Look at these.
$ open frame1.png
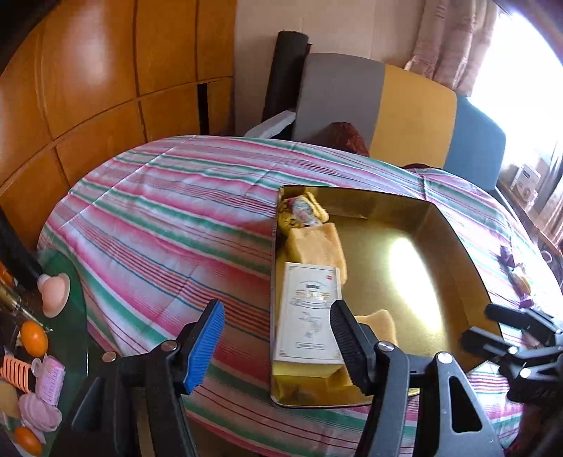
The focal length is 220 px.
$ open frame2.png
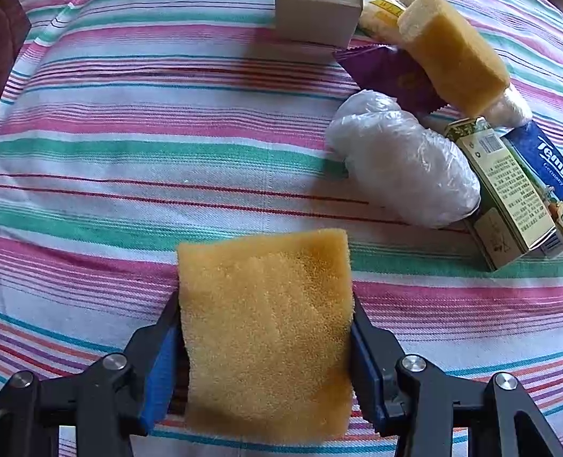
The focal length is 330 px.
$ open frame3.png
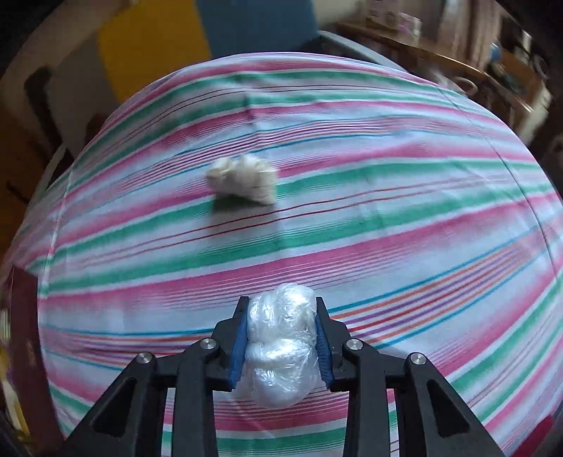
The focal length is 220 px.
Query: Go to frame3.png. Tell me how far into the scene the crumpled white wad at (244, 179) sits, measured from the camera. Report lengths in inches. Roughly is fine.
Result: 6 inches
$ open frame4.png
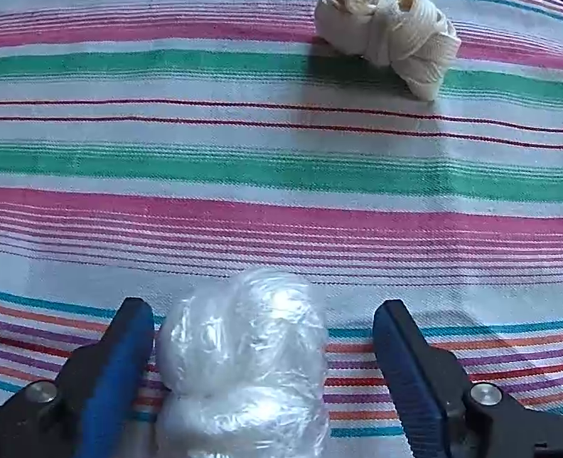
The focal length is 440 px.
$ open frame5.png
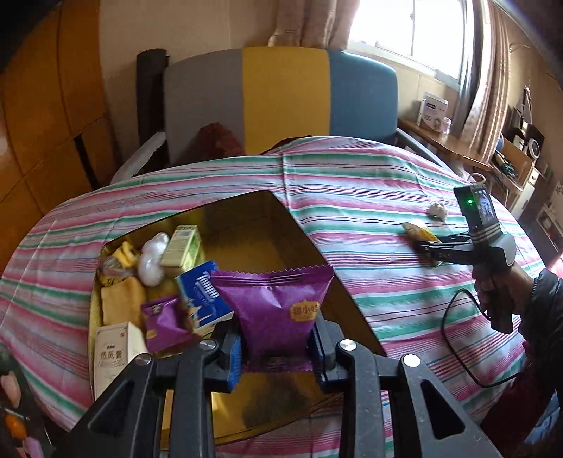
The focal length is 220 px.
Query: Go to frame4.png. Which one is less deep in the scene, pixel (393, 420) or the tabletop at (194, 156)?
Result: pixel (393, 420)
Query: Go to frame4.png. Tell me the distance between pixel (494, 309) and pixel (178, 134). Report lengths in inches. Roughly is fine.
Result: 5 inches
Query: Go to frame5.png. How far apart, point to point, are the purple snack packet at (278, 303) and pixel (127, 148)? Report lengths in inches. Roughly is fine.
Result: 59 inches
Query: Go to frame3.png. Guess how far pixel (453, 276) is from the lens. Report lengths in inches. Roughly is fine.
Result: 5 inches
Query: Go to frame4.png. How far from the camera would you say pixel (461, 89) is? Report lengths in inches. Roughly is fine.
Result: 6 inches
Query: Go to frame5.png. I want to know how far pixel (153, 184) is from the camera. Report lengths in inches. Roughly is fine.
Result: 17 inches
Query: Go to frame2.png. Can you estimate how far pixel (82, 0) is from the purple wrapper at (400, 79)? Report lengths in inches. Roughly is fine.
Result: 12 inches
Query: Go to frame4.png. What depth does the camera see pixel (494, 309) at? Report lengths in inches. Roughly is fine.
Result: 5 inches
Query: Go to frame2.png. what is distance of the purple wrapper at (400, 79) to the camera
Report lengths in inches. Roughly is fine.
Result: 6 inches
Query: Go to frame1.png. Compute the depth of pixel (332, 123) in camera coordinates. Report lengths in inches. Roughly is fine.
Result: 34 inches
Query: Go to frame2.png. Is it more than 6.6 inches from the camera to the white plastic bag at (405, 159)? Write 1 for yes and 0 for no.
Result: 0
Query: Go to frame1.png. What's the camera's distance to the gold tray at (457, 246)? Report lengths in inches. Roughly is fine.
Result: 9 inches
